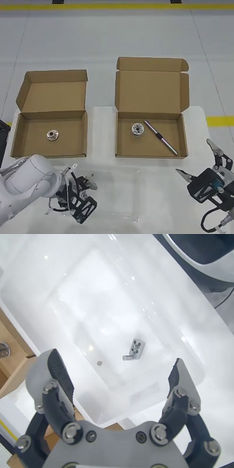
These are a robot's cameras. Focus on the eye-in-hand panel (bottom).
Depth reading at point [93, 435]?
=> About 0.060 meters
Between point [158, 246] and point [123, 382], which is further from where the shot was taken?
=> Point [123, 382]
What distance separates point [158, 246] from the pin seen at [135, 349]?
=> About 0.181 meters
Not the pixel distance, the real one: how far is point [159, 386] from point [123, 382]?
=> About 0.077 meters
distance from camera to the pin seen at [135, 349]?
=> About 0.241 meters
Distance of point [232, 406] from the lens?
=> About 0.248 meters
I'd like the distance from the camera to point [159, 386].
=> About 0.256 meters
